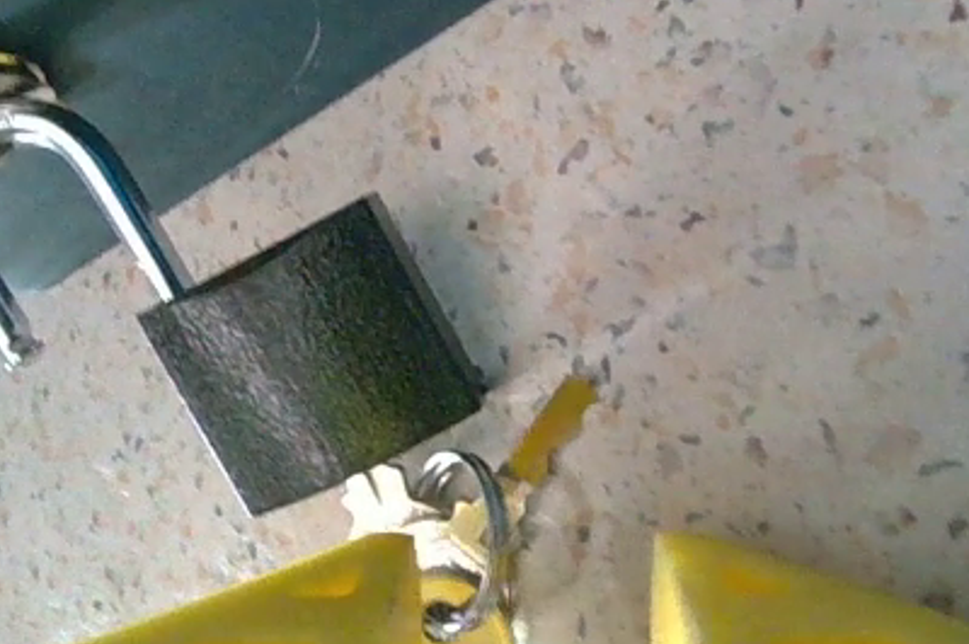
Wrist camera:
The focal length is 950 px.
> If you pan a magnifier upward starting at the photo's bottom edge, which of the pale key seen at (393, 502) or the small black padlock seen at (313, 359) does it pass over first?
the pale key
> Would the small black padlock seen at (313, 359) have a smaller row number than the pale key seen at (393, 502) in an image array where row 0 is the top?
yes
